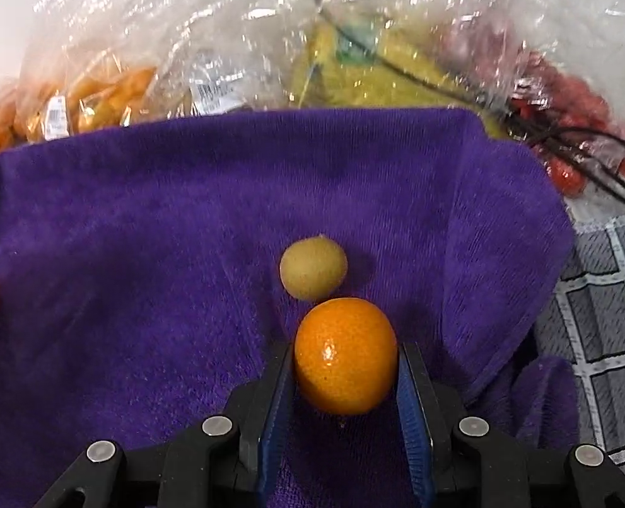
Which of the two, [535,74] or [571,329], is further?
[535,74]

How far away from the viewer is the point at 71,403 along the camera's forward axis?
0.434ft

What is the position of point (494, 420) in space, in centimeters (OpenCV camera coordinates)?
(5.0, 4.7, 9.3)

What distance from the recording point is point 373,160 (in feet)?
0.59

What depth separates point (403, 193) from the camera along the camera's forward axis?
0.17 m

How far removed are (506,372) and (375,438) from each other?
47 mm

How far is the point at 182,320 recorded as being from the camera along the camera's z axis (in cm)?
15.3

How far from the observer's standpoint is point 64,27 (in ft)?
0.74

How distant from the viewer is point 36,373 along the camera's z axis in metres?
0.14

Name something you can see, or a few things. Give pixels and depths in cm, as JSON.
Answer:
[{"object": "round mandarin", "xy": [346, 355], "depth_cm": 10.4}, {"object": "pale yellow fruit", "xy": [313, 267], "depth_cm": 14.0}]

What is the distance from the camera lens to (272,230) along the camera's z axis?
0.573 feet

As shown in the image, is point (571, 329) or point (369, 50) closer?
point (571, 329)

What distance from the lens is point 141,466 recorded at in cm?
6.7

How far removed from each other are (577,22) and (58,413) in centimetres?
36.9

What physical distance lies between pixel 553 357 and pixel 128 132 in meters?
0.23

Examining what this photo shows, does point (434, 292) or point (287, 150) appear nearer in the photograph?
point (434, 292)

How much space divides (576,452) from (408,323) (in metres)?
0.09

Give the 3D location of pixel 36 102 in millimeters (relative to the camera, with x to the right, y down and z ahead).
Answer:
(-267, -143, 282)
